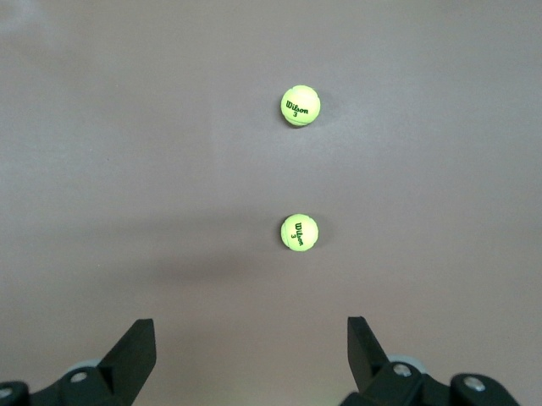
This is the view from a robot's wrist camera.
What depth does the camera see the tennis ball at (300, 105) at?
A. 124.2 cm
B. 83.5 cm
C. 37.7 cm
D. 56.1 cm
D.
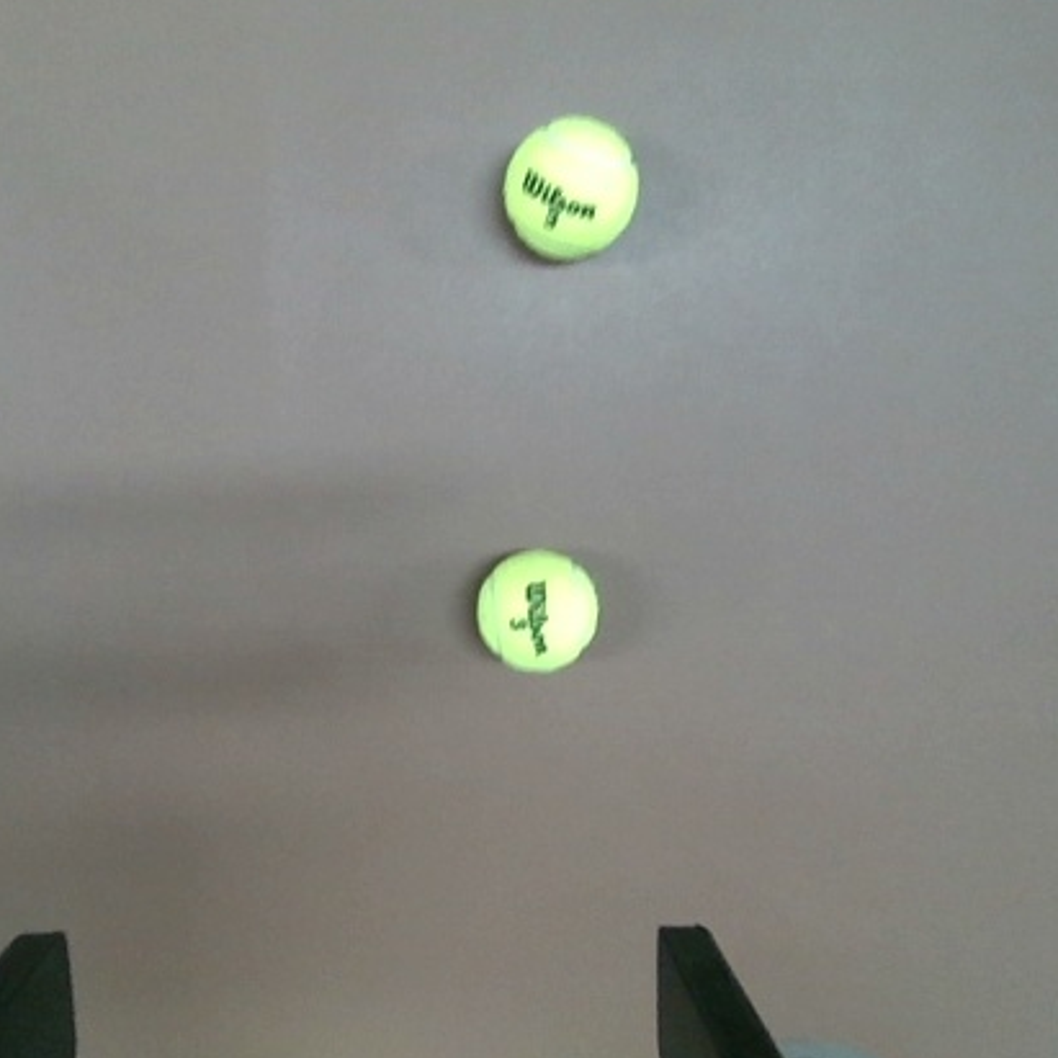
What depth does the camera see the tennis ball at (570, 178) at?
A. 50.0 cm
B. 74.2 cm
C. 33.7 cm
A.
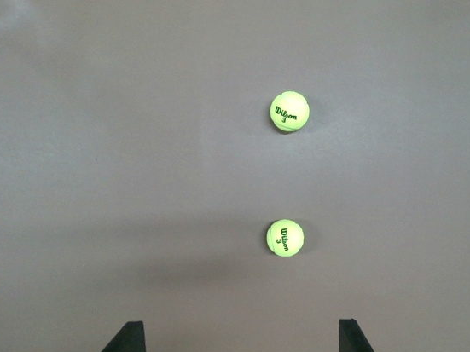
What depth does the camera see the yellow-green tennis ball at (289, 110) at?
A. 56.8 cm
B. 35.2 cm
A.
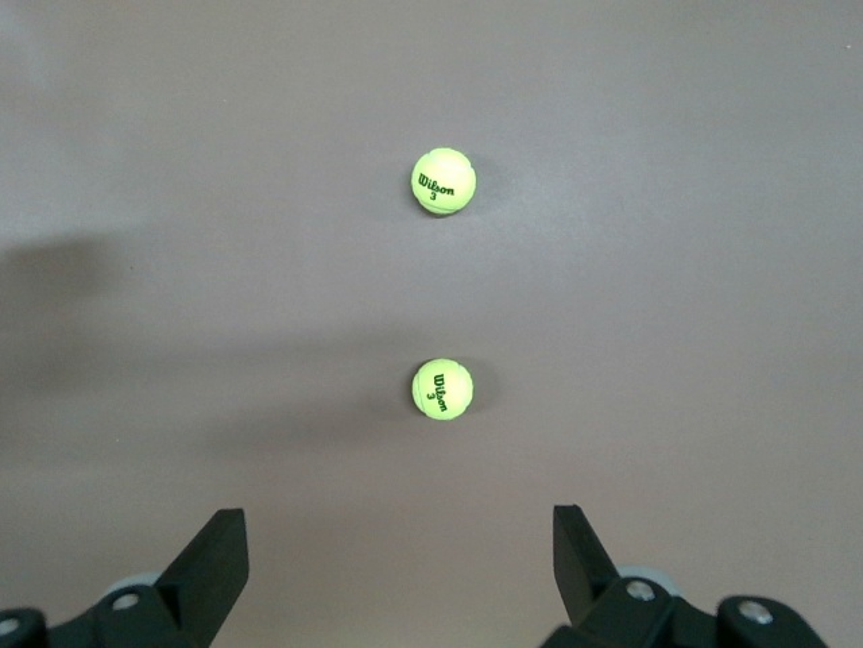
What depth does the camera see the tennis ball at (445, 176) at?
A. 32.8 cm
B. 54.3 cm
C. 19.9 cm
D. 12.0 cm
B.
